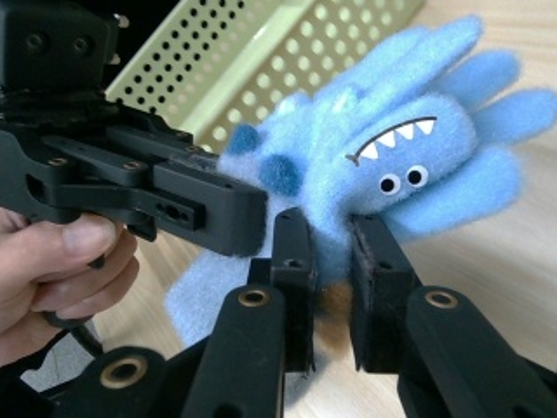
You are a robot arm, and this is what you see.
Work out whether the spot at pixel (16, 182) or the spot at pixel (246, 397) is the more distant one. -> The spot at pixel (16, 182).
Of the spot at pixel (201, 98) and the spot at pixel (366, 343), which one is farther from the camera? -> The spot at pixel (201, 98).
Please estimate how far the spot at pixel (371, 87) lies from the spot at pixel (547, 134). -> 15.2 centimeters.
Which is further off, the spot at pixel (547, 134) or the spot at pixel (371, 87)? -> The spot at pixel (547, 134).
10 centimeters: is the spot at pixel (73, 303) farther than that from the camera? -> Yep.
